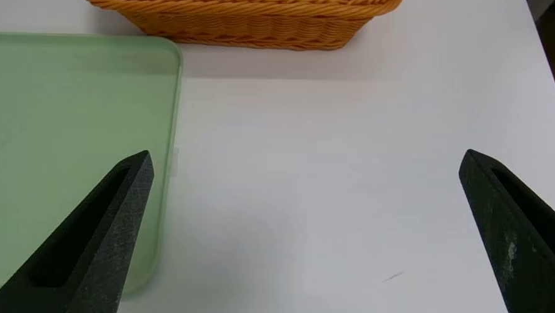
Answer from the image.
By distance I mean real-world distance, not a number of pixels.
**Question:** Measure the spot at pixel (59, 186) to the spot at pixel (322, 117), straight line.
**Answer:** 10.1 inches or so.

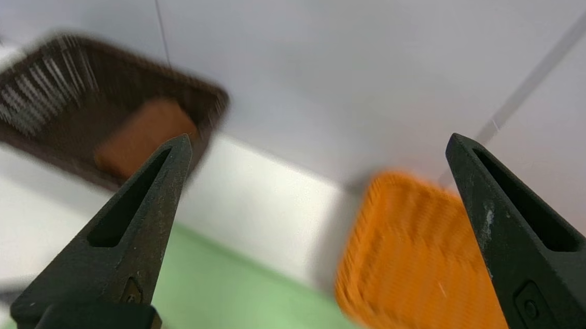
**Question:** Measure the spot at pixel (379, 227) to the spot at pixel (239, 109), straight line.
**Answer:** 10.2 inches or so.

